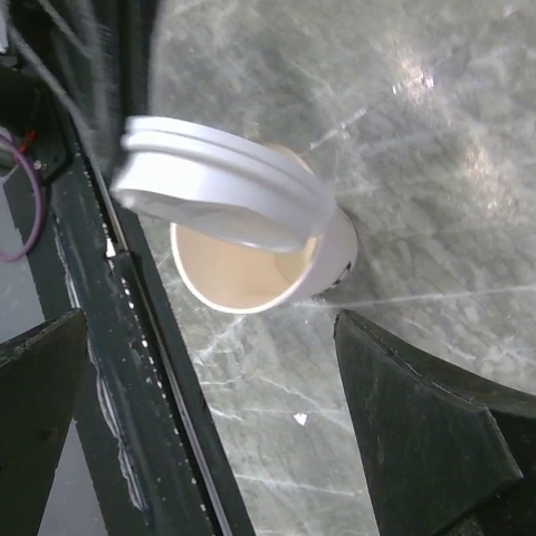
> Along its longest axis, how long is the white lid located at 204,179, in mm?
around 73 mm
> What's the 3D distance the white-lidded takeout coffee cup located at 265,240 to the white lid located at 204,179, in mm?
around 41 mm
